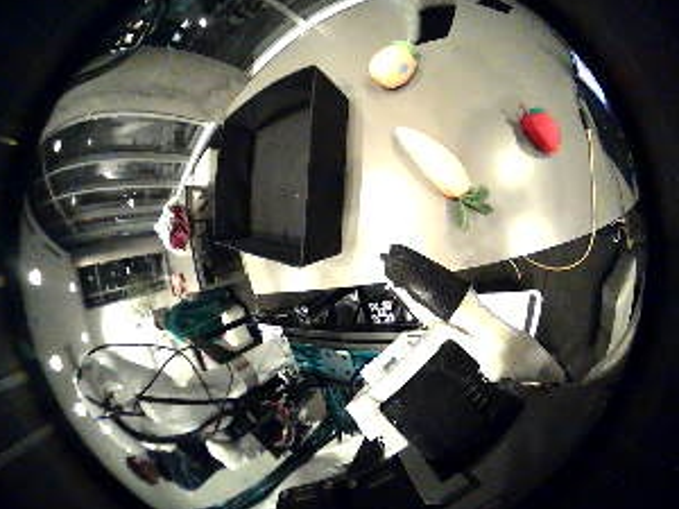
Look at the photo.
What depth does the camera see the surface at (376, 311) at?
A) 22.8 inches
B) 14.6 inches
B) 14.6 inches
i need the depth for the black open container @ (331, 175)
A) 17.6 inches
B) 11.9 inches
B) 11.9 inches
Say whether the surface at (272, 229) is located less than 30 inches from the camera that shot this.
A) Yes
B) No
A) Yes
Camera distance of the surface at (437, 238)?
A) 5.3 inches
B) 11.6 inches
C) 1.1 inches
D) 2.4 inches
B) 11.6 inches
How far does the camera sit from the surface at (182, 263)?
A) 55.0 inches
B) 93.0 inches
A) 55.0 inches
